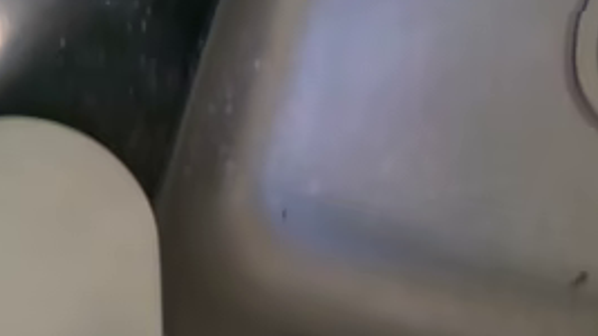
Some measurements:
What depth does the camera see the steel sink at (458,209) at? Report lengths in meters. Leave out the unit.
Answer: 0.177
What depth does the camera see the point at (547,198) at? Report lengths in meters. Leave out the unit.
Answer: 0.180
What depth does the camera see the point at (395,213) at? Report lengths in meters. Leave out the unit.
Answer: 0.175
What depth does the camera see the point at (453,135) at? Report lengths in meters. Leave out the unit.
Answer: 0.172
